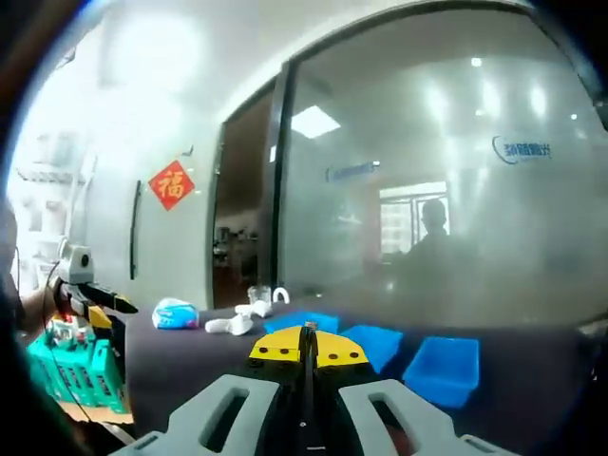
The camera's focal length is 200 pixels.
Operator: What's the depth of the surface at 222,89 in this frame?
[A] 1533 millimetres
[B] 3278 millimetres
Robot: A
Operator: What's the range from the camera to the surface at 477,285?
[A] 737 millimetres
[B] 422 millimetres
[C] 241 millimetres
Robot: B
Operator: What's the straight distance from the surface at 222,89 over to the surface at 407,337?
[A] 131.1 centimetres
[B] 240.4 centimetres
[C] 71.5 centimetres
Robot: B
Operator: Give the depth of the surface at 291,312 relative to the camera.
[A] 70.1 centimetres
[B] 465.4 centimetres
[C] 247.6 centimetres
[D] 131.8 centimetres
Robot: A
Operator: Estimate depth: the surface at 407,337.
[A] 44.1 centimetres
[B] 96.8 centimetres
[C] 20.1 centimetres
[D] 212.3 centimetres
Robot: A
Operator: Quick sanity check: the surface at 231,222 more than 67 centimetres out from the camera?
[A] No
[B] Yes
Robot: B
